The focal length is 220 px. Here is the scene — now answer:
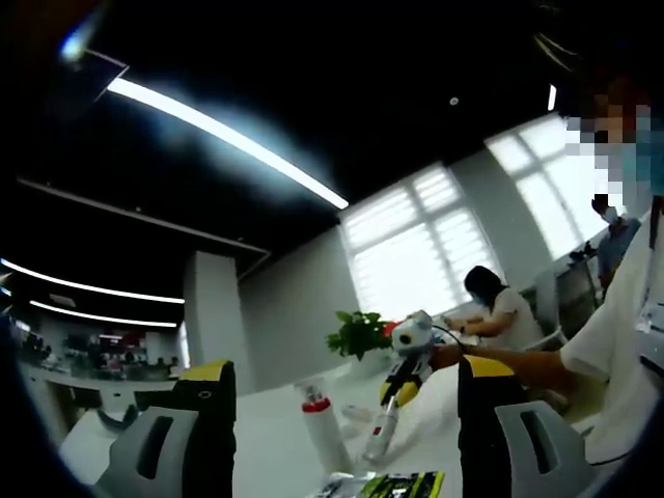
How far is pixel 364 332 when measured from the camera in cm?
108.2

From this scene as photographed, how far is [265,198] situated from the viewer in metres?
2.780

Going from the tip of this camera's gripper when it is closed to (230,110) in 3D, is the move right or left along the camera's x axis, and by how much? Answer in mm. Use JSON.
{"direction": "left", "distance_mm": 1054}

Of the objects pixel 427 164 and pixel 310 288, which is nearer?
pixel 427 164

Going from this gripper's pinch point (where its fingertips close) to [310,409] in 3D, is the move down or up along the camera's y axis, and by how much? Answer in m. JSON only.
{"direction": "down", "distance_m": 0.162}

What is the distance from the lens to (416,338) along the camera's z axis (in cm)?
39.2

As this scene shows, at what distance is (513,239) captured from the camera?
1.844 m

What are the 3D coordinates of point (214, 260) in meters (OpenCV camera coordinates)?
(-2.093, -0.014, 3.149)

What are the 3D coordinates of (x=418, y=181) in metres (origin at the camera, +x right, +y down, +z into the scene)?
(0.990, -1.054, 2.617)

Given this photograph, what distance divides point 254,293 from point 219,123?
10.294 feet

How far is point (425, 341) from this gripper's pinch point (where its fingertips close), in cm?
32.9

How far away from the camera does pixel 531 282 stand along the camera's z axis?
165.2cm

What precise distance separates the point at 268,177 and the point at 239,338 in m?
2.364

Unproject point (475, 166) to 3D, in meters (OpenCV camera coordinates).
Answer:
(1.643, -1.178, 2.172)

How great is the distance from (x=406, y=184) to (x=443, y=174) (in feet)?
1.720

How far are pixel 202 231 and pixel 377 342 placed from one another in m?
2.614

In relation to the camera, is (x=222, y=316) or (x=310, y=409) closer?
(x=310, y=409)

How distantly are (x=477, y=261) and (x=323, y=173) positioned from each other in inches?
83.65

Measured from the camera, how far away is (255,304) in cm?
373.6

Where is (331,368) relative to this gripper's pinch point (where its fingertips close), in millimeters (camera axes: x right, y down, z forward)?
(-149, 1389, 2588)

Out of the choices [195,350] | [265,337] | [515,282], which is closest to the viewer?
[515,282]

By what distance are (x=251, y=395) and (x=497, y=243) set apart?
8.361 ft

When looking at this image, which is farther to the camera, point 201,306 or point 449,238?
point 201,306

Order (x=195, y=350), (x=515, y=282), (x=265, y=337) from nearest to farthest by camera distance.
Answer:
(x=515, y=282), (x=195, y=350), (x=265, y=337)

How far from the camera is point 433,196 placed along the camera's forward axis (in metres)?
2.476

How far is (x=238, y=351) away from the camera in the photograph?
112.22 inches

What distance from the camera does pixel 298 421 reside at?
47.8 cm
